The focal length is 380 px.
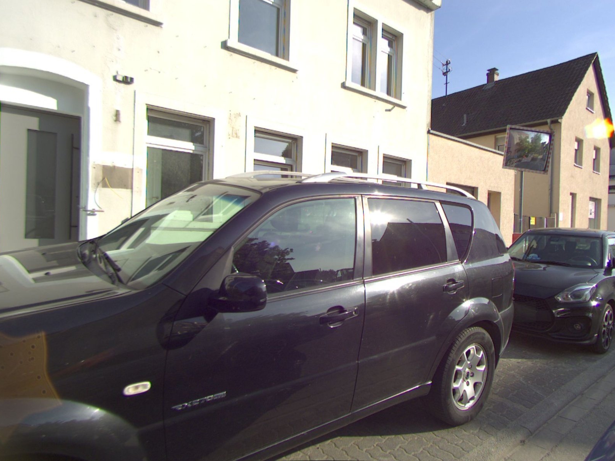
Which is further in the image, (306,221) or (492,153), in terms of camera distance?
(492,153)

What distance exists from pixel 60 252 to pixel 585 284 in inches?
200

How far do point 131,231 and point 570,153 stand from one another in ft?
66.3

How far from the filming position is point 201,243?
1721 millimetres

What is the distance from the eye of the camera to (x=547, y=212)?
1735cm

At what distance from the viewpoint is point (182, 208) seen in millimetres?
2464

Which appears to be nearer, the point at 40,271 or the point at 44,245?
the point at 40,271

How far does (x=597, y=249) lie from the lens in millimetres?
5824

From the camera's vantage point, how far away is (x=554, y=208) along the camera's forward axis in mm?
17097

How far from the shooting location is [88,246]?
2.41 m

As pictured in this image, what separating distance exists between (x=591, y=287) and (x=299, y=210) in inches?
166

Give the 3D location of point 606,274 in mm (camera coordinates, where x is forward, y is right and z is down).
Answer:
(4535, 3678, 517)

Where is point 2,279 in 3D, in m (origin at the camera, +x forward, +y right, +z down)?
(1.71, -1.31, 0.20)

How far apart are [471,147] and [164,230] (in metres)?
12.2

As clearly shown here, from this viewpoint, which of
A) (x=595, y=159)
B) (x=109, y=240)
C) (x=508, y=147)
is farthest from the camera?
(x=595, y=159)

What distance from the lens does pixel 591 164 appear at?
1910cm

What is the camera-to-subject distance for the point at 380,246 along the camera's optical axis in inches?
95.5

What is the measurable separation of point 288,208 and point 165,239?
0.63 m

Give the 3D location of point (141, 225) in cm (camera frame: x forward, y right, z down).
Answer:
(267, -113, -3)

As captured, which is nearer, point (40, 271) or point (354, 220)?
point (40, 271)

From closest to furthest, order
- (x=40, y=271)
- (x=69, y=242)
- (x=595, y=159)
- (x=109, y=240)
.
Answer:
(x=40, y=271)
(x=109, y=240)
(x=69, y=242)
(x=595, y=159)

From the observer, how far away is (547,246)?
21.1 feet

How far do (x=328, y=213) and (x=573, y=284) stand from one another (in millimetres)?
3886
